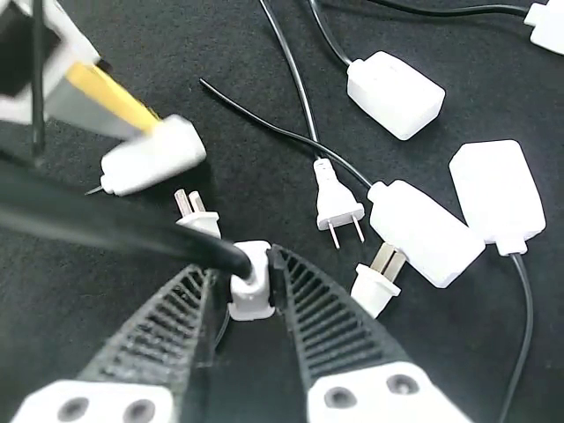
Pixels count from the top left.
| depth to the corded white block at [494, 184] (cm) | 19.0 |
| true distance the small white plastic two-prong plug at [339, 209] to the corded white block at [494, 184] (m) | 0.073 |
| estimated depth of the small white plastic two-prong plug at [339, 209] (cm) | 19.9 |
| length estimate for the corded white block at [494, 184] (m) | 0.055 |
